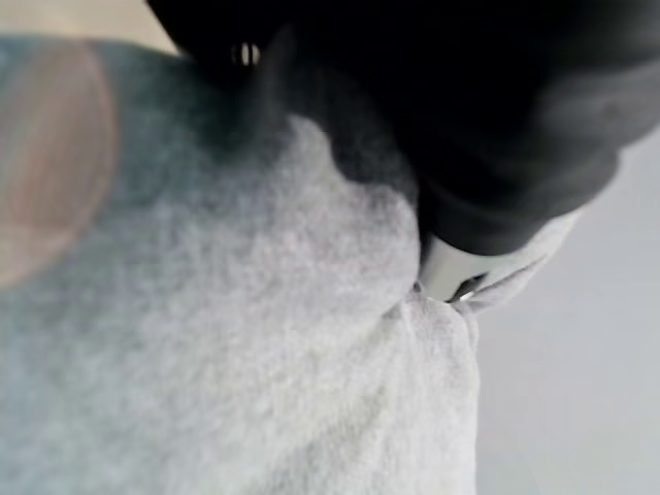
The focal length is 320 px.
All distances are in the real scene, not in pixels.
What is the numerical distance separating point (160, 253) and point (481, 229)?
58 mm

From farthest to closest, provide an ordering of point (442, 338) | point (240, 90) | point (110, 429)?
point (442, 338)
point (240, 90)
point (110, 429)

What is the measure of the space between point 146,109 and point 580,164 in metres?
0.071

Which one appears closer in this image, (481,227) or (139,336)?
(139,336)

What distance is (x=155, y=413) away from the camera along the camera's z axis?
0.041 metres

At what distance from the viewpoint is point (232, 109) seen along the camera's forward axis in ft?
0.188

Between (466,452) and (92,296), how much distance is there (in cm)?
12.0

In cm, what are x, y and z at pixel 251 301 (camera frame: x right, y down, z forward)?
(-1.3, 0.6, 5.0)

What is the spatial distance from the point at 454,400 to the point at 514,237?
6.7cm

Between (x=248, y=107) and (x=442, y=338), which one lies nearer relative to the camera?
(x=248, y=107)

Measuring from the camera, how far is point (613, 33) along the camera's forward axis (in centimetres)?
3.6

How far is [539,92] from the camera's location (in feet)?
0.141

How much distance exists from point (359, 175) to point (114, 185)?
0.128 feet

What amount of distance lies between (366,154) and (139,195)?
0.125ft

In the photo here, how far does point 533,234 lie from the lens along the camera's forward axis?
68 millimetres

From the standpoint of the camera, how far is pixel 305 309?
0.056 metres

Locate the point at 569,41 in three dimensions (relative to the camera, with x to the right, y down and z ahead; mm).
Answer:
(27, -27, 38)

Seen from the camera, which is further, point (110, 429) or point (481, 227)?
point (481, 227)

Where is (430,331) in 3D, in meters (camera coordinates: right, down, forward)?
(0.030, 0.021, 0.103)

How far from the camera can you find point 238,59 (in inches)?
2.57

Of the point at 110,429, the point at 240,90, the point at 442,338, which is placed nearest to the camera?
the point at 110,429

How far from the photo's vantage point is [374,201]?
0.060 metres

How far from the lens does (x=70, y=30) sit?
62 millimetres
